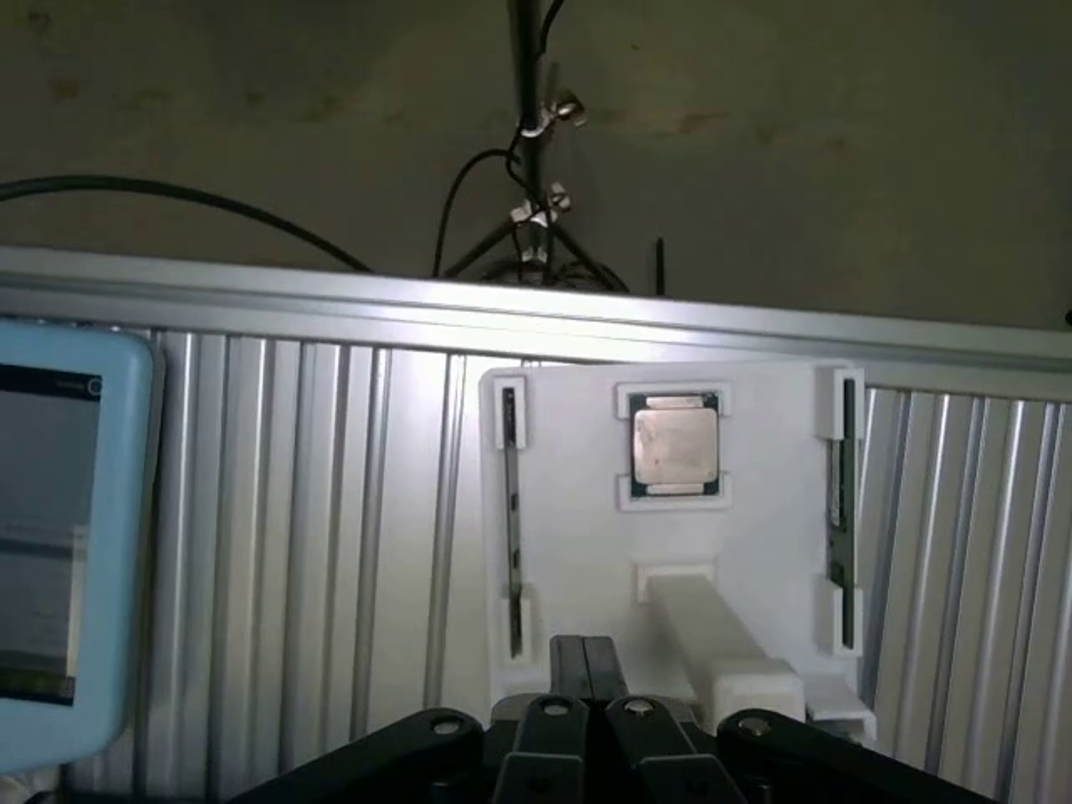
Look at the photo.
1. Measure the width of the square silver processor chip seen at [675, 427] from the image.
Around 4.3 centimeters across.
